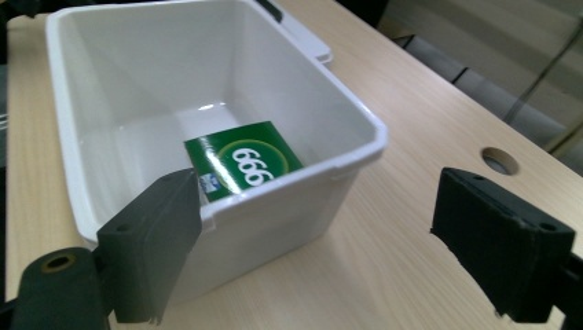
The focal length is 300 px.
Figure out whether the surface at <388, 98> or the surface at <237, 187> is nearer the camera.
surface at <237, 187>

What's the depth of the bin at pixel <330, 103> in this frame (cm)? Leave out the unit.
23.2

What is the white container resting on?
The white container is resting on a light wood-coloured table.

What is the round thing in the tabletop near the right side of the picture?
It is a round hole in the tabletop.

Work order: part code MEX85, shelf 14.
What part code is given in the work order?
MEX85

How far is the surface at <283, 223> from me, looking through this camera (cm)? Leave out the unit.
20.4

what is distance of the surface at <260, 206> to the camera
Use cm. Leave out the unit.
16.0

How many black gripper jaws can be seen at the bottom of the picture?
Two.

